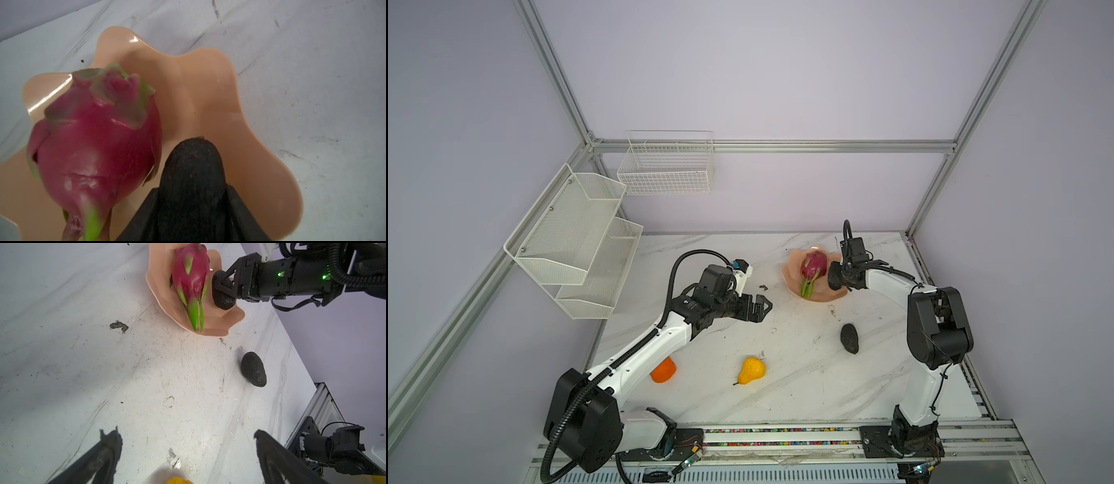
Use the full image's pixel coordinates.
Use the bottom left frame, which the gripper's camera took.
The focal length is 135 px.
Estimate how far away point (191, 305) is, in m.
0.282
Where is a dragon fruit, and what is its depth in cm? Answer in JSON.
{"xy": [191, 278], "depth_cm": 27.2}
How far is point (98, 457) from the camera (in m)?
0.072
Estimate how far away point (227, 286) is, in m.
0.298
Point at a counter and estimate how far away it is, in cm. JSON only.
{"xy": [146, 378], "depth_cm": 26.0}
